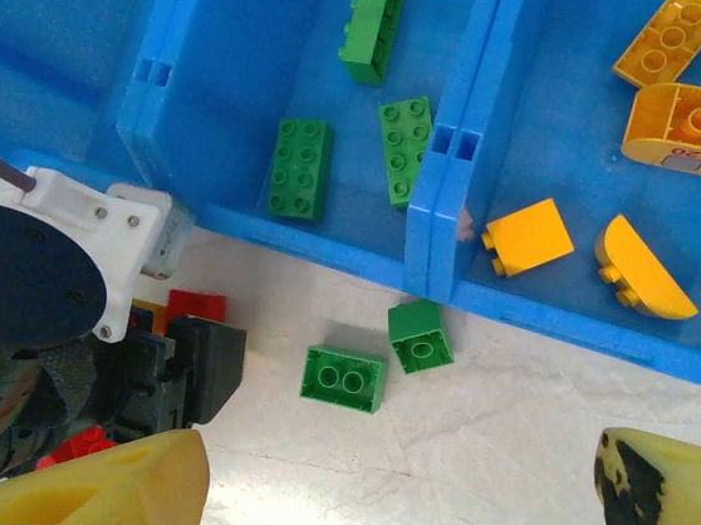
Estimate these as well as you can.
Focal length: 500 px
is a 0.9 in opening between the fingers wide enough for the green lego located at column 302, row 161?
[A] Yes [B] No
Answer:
[B]
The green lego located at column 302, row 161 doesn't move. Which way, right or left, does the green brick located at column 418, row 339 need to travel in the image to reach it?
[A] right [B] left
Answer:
[B]
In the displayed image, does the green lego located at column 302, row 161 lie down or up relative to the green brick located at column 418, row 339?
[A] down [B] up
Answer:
[B]
